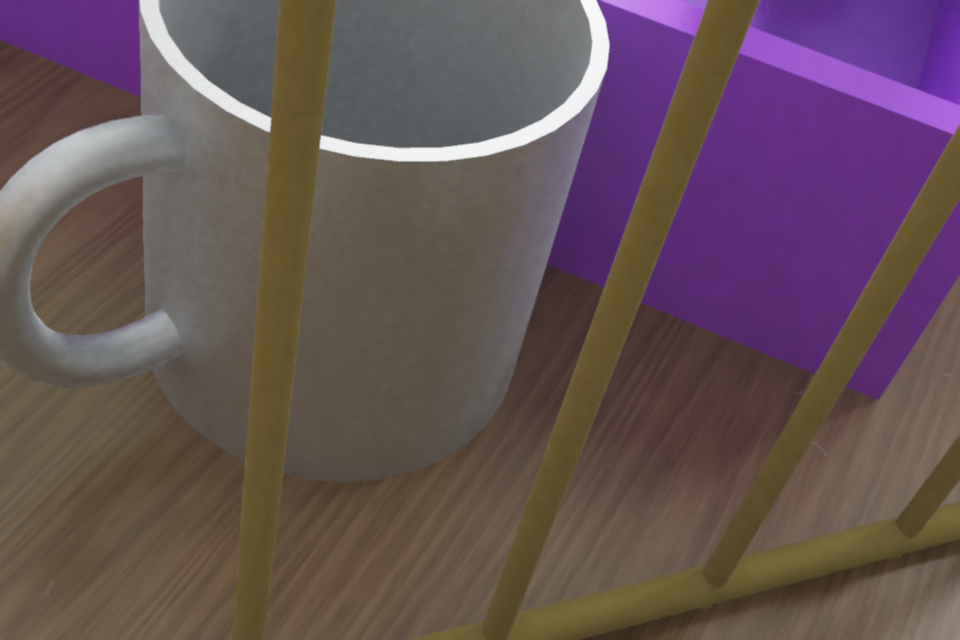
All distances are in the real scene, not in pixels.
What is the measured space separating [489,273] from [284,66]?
11.3 centimetres

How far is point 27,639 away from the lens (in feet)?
0.763

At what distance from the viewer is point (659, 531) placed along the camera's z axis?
0.273 m

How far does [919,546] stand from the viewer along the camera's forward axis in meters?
0.275

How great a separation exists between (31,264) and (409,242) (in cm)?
6.3

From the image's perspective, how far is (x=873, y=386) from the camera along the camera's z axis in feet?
1.008

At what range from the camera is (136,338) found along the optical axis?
0.250 m

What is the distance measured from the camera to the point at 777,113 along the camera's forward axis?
0.881ft

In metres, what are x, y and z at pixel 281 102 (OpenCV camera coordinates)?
(-0.019, -0.021, 0.126)

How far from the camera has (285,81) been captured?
12.4cm

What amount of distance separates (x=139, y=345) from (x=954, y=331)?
0.203m

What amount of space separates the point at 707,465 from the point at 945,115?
0.089 metres

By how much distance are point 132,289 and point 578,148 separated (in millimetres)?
114

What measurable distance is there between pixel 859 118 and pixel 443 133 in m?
0.091

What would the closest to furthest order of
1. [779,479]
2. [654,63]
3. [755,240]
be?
[779,479] < [654,63] < [755,240]

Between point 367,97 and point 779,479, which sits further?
point 367,97

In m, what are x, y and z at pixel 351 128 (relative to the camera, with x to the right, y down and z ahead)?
(-0.030, -0.044, 0.300)

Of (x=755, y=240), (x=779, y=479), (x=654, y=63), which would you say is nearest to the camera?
(x=779, y=479)

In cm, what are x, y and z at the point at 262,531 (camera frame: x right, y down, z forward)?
(-3.0, 2.9, 18.1)

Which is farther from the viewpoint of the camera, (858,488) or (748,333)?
(748,333)

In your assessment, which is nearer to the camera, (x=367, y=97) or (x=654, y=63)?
(x=654, y=63)

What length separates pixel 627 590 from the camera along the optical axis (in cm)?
25.1

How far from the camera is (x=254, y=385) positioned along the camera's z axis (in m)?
0.159
